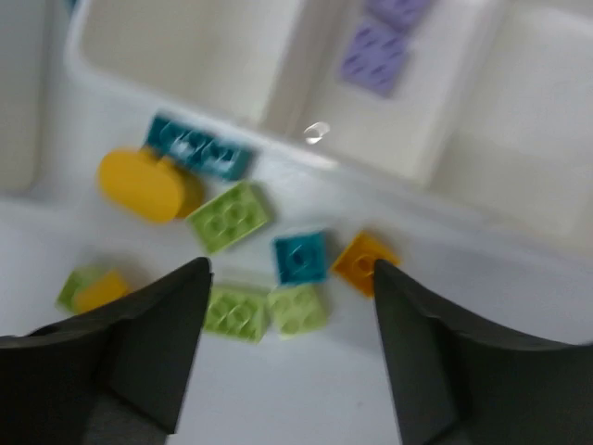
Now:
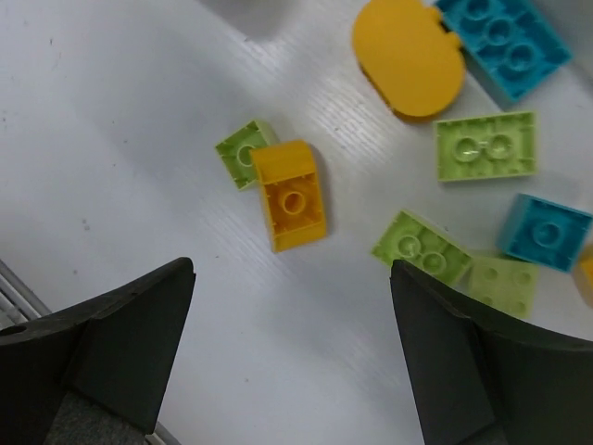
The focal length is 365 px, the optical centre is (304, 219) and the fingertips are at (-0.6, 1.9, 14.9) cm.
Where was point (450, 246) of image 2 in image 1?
[246, 296]
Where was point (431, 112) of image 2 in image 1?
[174, 215]
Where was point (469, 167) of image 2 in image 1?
[228, 234]
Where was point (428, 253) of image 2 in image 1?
[233, 309]
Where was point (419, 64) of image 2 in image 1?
[146, 193]
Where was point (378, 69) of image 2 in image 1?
[128, 201]
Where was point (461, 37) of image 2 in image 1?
[174, 156]
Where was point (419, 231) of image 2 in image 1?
[221, 295]
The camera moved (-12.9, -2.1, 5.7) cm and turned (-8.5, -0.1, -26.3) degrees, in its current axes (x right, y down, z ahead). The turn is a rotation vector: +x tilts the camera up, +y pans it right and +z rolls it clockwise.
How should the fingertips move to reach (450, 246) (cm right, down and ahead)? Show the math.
In image 1: (246, 296)
Lens distortion: small
Without the rotation = (246, 296) rotated by (8.5, 0.1, 26.3) degrees = (232, 210)
Parallax in x = 232 - 450 = -218 px
Pixels from centre = 232 - 304 = -72 px
Depth = (focal length · move right - pixels from centre · move ahead) / parallax = (365 · (-12.9) - (-72) · 5.7) / (-218) = (-4708.5 - (-410.4)) / (-218) = -4298.1 / (-218) = 19.7 cm
Right of the camera = (x - centre x) · depth / focal length = (450 - 304) · 19.7 / 365 = 7.9 cm
Down from the camera = (y - centre y) · depth / focal length = (246 - 219) · 19.7 / 365 = 1.5 cm
Offset = (right, down, depth) - fingertips = (7.9, 1.5, 19.7) - (-0.6, 1.9, 14.9) = (8.5, -0.4, 4.8) cm
Would closing now pinch that exact spot? no
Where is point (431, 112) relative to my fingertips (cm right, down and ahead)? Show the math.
In image 1: (174, 215)
Lens distortion: small
Without the rotation = (174, 215) rotated by (8.5, 0.1, 26.3) degrees = (200, 103)
Parallax in x = 200 - 431 = -231 px
Pixels from centre = 200 - 304 = -104 px
Depth = (focal length · move right - pixels from centre · move ahead) / parallax = (365 · (-12.9) - (-104) · 5.7) / (-231) = (-4708.5 - (-592.8)) / (-231) = -4115.7 / (-231) = 17.8 cm
Right of the camera = (x - centre x) · depth / focal length = (431 - 304) · 17.8 / 365 = 6.2 cm
Down from the camera = (y - centre y) · depth / focal length = (112 - 219) · 17.8 / 365 = -5.2 cm
Offset = (right, down, depth) - fingertips = (6.2, -5.2, 17.8) - (-0.6, 1.9, 14.9) = (6.8, -7.1, 2.9) cm
Would closing now pinch that exact spot? no
